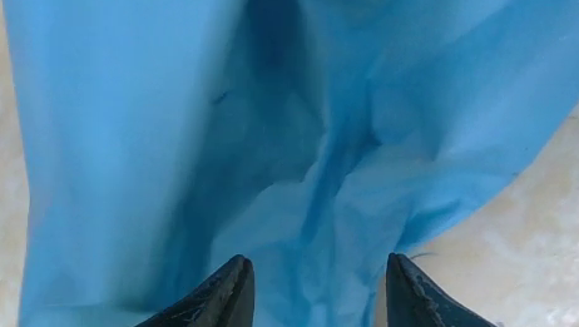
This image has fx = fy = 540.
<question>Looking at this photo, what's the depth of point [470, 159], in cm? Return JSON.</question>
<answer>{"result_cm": 19.5}</answer>
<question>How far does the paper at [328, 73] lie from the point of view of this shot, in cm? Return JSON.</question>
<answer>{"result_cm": 20.1}</answer>
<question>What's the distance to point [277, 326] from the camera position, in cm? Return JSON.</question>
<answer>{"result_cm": 23.2}</answer>
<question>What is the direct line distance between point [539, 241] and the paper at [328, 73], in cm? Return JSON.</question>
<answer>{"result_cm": 11.1}</answer>
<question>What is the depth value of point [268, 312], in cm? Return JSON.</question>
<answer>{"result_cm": 23.2}</answer>
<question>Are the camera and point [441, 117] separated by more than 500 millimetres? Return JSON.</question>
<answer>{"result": false}</answer>
